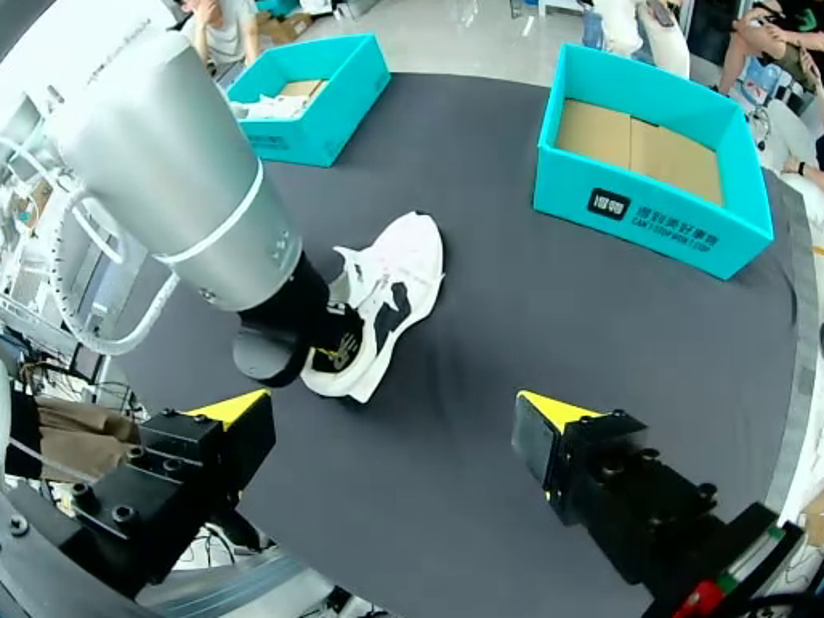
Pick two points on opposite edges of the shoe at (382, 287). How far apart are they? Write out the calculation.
Real size ≈ 26.4 cm
Endpoints: (353, 397), (401, 217)
Apparent size = √((401 − 353)² + (397 − 217)²) = 186 px
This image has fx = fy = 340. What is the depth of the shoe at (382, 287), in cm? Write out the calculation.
Distance = focal length × real size ÷ apparent size = 340 × 26.4 ÷ 186 = 48.3 cm
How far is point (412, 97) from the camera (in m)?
0.67
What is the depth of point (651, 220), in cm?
35.8
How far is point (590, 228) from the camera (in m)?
0.45
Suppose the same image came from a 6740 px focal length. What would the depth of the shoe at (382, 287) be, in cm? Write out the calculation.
Distance = focal length × real size ÷ apparent size = 6740 × 26.4 ÷ 186 = 956.6 cm
